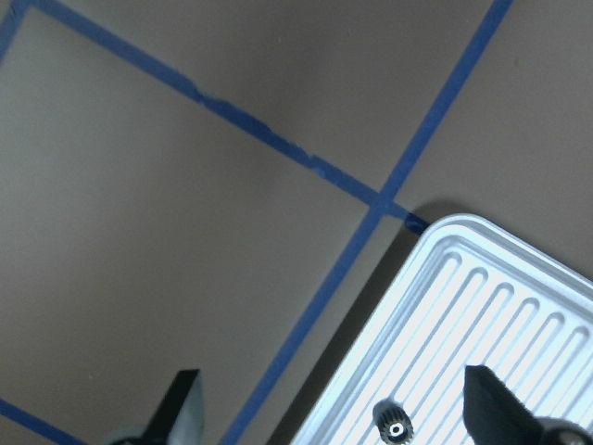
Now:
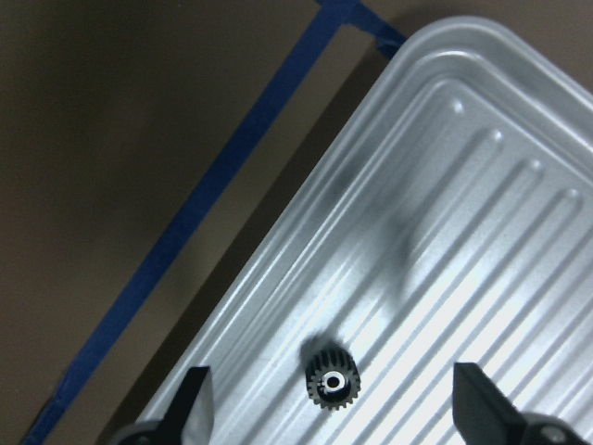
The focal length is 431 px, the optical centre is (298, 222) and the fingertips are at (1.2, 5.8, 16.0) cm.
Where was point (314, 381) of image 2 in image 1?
[385, 431]
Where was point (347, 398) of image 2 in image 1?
[406, 439]
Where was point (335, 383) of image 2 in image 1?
[396, 430]
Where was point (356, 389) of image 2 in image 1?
[411, 433]
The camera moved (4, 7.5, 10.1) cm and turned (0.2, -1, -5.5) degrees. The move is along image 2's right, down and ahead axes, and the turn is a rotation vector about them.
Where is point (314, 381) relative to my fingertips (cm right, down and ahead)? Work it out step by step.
Match in image 1: (385, 431)
Lens distortion: small
With the camera's turn undone = (385, 431) rotated by (-0.2, 1, 5.5) degrees = (372, 441)
Shift in y = 441 - 381 = 60 px
Pixels from centre = 441 - 222 = 219 px
Depth = (focal length · move down - pixels from centre · move ahead) / shift = (431 · 7.5 - 219 · 10.1) / 60 = (3232.5 - 2211.9) / 60 = 1020.6 / 60 = 17.0 cm
Right of the camera = (x - centre x) · depth / focal length = (314 - 298) · 17.0 / 431 = 0.6 cm
Down from the camera = (y - centre y) · depth / focal length = (381 - 222) · 17.0 / 431 = 6.3 cm
From the fingertips = (right, down, depth) - fingertips = (0.6, 6.3, 17.0) - (1.2, 5.8, 16.0) = (-0.6, 0.5, 1.0) cm
Would the fingertips close on that exact spot? maybe
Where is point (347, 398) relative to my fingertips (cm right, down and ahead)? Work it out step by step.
Match in image 1: (406, 439)
Lens distortion: small
With the camera's turn undone = (406, 439) rotated by (-0.2, 1, 5.5) degrees = (393, 452)
Shift in y = 452 - 398 = 54 px
Pixels from centre = 452 - 222 = 230 px
Depth = (focal length · move down - pixels from centre · move ahead) / shift = (431 · 7.5 - 230 · 10.1) / 54 = (3232.5 - 2323) / 54 = 909.5 / 54 = 16.8 cm
Right of the camera = (x - centre x) · depth / focal length = (347 - 298) · 16.8 / 431 = 1.9 cm
Down from the camera = (y - centre y) · depth / focal length = (398 - 222) · 16.8 / 431 = 6.9 cm
From the fingertips = (right, down, depth) - fingertips = (1.9, 6.9, 16.8) - (1.2, 5.8, 16.0) = (0.7, 1.1, 0.8) cm
Would the fingertips close on that exact spot? maybe
